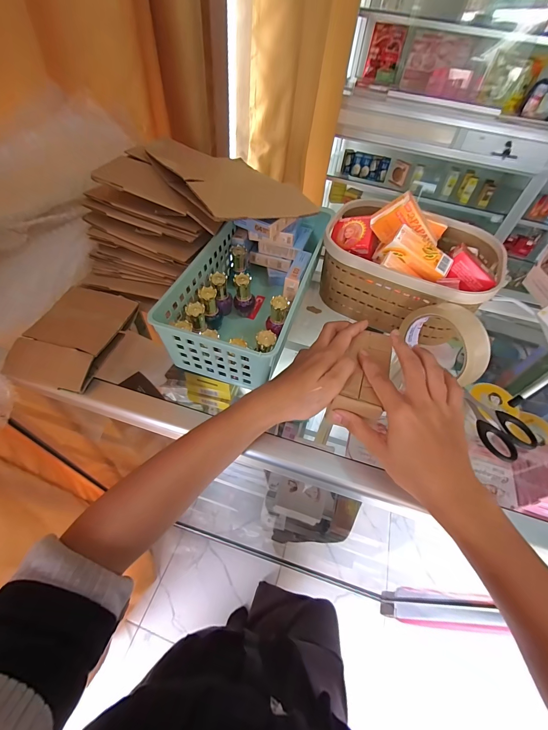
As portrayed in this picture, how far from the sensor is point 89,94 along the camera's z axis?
47.9 cm

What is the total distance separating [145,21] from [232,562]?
1417 millimetres

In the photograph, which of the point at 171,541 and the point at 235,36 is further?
the point at 171,541

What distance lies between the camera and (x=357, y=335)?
0.345m

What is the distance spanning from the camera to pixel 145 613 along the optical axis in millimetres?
1046

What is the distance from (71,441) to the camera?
754 mm

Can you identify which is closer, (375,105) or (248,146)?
(248,146)

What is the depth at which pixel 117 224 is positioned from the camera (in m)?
0.393

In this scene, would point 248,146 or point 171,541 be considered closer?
point 248,146

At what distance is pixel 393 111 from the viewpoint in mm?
1370

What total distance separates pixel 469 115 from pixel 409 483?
5.398 ft

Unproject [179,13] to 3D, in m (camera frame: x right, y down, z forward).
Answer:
(-0.137, -0.508, 0.443)

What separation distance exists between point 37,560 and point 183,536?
1.088 metres

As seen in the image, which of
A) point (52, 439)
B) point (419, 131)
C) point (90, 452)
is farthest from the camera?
point (419, 131)

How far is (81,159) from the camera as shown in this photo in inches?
20.18

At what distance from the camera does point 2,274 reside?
36.8 centimetres

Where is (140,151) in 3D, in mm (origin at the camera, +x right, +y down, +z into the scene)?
(-185, -294, 422)

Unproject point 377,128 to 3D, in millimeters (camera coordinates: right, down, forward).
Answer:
(486, -1108, 1437)

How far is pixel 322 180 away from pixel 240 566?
162.3cm

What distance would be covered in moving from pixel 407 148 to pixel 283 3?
38.14 inches

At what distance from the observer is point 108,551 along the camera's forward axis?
252mm

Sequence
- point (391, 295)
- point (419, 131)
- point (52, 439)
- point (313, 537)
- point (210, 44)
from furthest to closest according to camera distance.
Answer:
point (419, 131) → point (313, 537) → point (52, 439) → point (210, 44) → point (391, 295)

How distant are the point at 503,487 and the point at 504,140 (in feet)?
4.628
